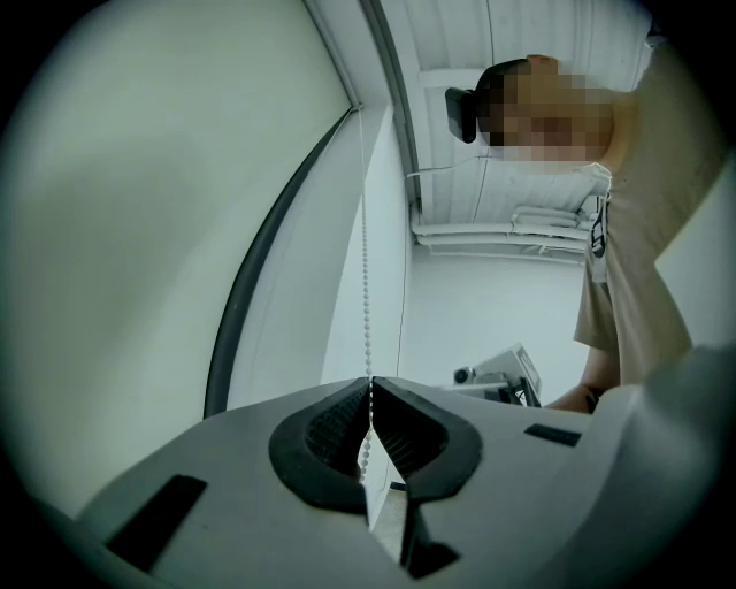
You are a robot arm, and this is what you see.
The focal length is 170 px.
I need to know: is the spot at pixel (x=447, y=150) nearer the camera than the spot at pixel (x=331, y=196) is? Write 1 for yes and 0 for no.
0

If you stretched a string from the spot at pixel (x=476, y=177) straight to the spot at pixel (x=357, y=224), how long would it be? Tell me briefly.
Close to 161.6 cm.

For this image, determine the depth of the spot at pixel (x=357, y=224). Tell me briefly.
The camera is 37.0 cm from the spot at pixel (x=357, y=224).

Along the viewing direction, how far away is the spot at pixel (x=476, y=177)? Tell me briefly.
125.5 cm, roughly.

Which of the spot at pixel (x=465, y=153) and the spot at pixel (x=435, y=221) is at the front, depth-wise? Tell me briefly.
The closer one is the spot at pixel (x=465, y=153).

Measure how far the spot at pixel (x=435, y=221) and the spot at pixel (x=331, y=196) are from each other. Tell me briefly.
Somewhere around 178.9 cm.

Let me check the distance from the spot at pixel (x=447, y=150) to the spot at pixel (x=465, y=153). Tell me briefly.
I get 14.8 cm.

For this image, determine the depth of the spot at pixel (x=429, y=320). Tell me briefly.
It's roughly 164.0 cm from the lens.

